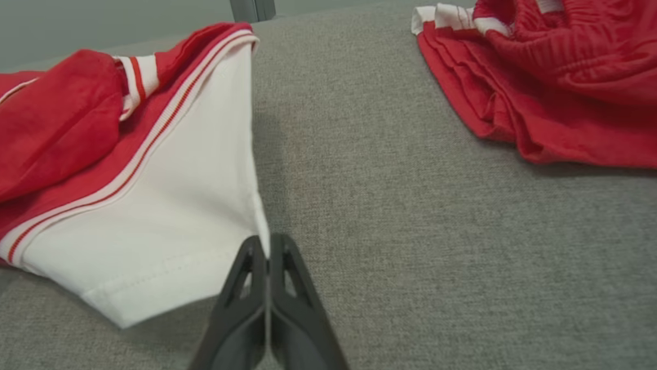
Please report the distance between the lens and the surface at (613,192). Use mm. About 175 mm.
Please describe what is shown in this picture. A dark gripper holds the edge of a red and white garment above a grey textured surface, with another red and white garment lying at the upper right.
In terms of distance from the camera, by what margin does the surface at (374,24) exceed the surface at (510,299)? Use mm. About 160 mm.
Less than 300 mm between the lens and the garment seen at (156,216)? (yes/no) Yes.
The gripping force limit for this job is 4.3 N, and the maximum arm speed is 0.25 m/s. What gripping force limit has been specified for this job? 4.3 N
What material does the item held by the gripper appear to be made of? Fabric
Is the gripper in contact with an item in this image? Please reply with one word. Yes
